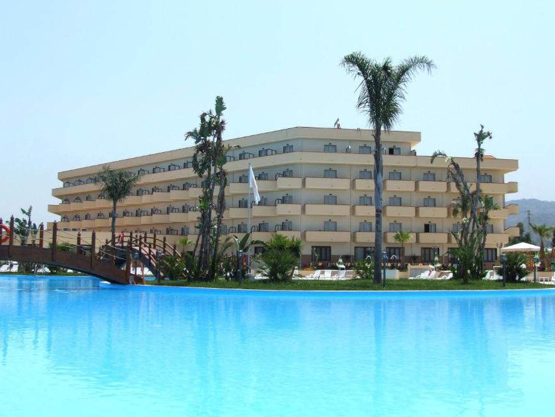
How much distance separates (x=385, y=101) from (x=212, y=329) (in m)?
17.4

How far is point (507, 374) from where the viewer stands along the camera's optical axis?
30.4ft

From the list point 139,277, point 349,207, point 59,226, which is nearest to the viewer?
point 139,277

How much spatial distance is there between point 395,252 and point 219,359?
154 feet

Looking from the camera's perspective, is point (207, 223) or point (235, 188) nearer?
point (207, 223)

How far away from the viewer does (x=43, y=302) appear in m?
22.9

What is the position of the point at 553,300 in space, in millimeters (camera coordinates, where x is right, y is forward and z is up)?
(12056, 25466, -3996)

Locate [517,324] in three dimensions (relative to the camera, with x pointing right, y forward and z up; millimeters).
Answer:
(6612, 16058, -3187)

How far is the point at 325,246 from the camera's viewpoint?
54.7 m

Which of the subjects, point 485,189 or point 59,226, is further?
point 59,226

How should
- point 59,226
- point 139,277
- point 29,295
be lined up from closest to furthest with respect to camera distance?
point 29,295 < point 139,277 < point 59,226

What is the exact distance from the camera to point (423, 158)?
2184 inches

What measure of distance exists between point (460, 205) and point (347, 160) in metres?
11.4

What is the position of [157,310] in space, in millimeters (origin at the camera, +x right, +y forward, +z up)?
(-3964, 19689, -3383)

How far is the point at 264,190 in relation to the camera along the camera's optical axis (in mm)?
54906

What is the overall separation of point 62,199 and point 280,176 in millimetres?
39337

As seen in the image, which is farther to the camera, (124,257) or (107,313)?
(124,257)

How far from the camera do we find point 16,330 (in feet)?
47.1

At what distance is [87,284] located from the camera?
36.4 m

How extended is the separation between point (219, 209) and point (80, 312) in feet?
46.5

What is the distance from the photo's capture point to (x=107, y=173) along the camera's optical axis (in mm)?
57238

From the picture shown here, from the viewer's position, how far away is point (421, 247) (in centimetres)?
5613

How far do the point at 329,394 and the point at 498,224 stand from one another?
5422cm
